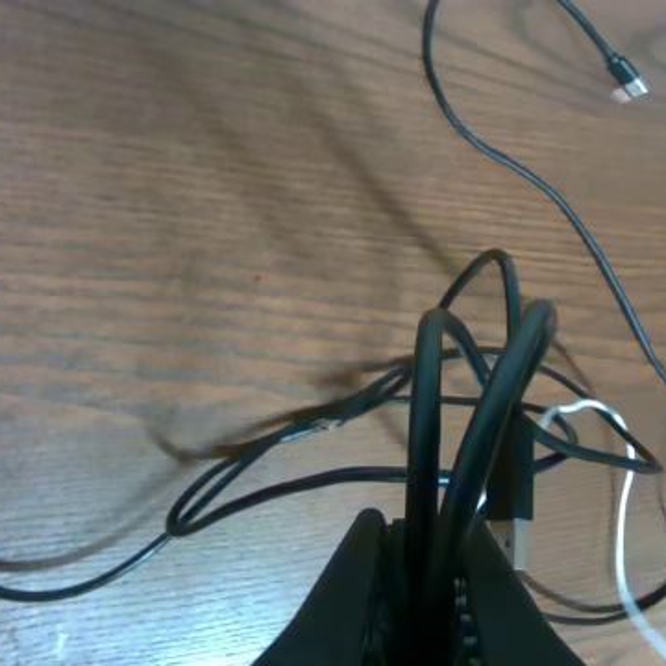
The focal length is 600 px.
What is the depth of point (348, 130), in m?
0.34
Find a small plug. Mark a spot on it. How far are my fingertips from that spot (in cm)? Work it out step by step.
Where the fingertips would meet: at (416, 546), depth ≈ 9.5 cm
Small plug: at (629, 84), depth ≈ 42.5 cm
Ahead = object depth − fingertip depth = 42.5 − 9.5 = 33.0 cm
Right of the fingertips ≈ 14.8 cm
Down from the fingertips ≈ -21.1 cm
Total distance = √(ahead² + right² + down²) = √(33.0² + 14.8² + (-21.1)²) = 41.9 cm
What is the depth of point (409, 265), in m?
0.35
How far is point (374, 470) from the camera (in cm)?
33.8
